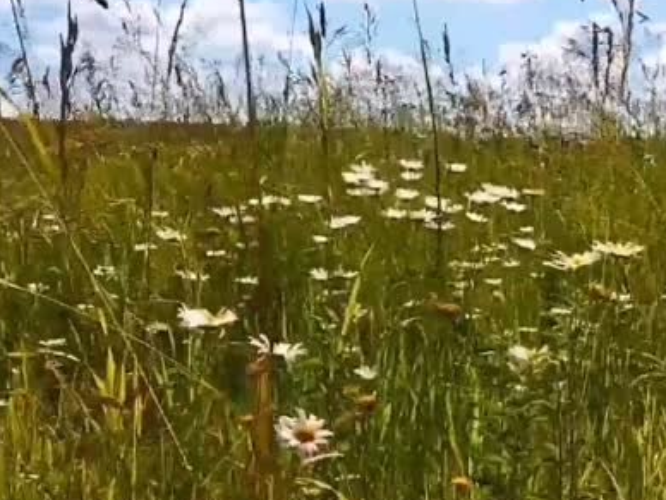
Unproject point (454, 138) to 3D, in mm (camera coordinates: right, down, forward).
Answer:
(428, -395, 4481)

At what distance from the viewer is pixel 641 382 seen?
1.73 m

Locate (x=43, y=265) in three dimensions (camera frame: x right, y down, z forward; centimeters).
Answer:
(-54, 3, 239)

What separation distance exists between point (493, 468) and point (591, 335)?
0.92 ft

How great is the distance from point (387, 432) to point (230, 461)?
16.1 inches

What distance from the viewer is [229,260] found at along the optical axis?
7.10 feet

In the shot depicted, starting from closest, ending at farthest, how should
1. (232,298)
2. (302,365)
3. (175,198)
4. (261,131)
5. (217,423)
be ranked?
(217,423) → (302,365) → (232,298) → (175,198) → (261,131)

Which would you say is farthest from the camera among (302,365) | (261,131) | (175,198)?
(261,131)

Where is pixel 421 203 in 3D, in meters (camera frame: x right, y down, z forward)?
(0.20, -0.11, 2.93)

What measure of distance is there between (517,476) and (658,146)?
3.32 m

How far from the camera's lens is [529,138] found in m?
4.55

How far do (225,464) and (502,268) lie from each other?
1.06m

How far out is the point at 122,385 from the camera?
1228 millimetres

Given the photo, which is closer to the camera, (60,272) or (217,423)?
(217,423)

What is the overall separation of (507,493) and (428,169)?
2263 millimetres

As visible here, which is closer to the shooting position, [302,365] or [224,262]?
[302,365]

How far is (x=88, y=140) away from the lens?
6.76 feet

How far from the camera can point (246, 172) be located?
271cm

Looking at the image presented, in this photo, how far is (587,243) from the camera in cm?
236

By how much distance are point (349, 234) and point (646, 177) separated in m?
1.22

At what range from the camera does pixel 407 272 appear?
2183 millimetres

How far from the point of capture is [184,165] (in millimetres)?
3819

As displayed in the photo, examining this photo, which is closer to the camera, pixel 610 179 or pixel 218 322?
pixel 218 322
